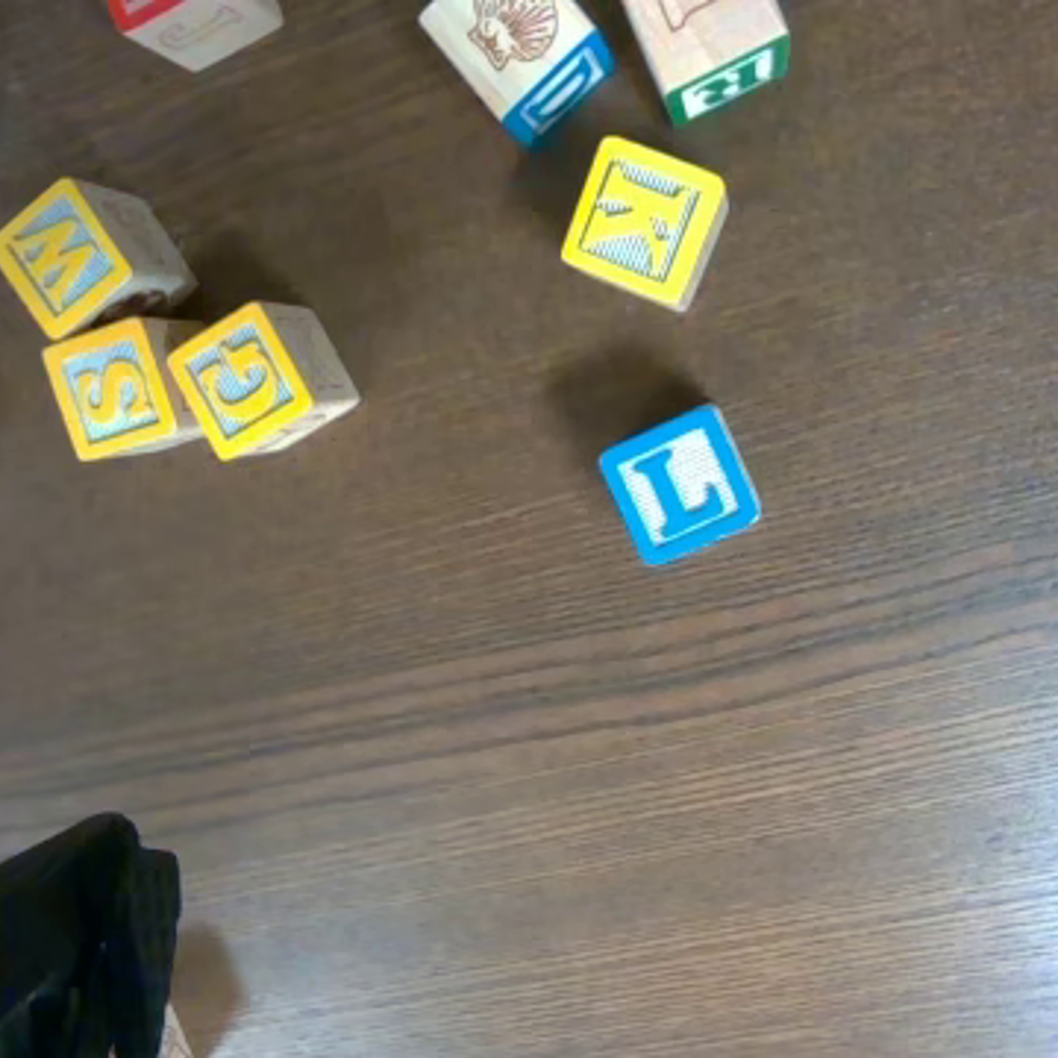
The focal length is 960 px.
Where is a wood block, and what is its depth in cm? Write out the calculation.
Pixel: (257, 368)
Edge pixels: (194, 416), (330, 340)
Size in pixels = sqrt((330 - 194)**2 + (416 - 340)**2) = 156 px
True size ~ 4.1 cm
Depth = focal length * true size / size in pixels = 960 * 4.1 / 156 = 25.2 cm
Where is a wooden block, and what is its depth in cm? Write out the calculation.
Pixel: (92, 265)
Edge pixels: (27, 304), (153, 217)
Size in pixels = sqrt((153 - 27)**2 + (304 - 217)**2) = 153 px
True size ~ 4.0 cm
Depth = focal length * true size / size in pixels = 960 * 4.0 / 153 = 25.1 cm
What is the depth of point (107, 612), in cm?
29.0
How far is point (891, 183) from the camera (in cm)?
24.1
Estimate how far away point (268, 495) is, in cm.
27.6
